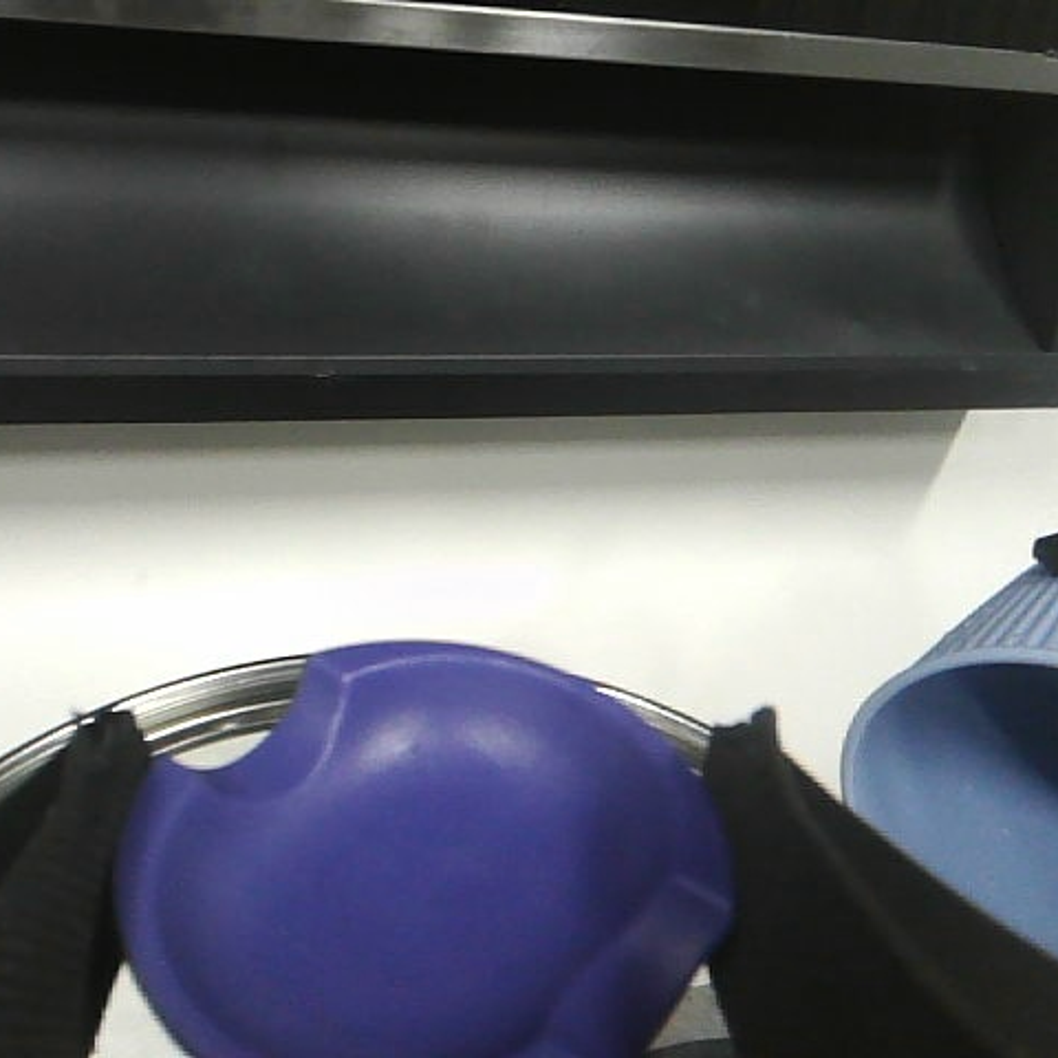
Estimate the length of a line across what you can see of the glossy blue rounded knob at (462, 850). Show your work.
Real size ≈ 4.8 cm
Endpoints: (122, 850), (724, 850)
Apparent size = 724 - 122 = 602 px
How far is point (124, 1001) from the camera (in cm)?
7.4
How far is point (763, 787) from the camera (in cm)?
9.4
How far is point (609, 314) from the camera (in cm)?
39.3
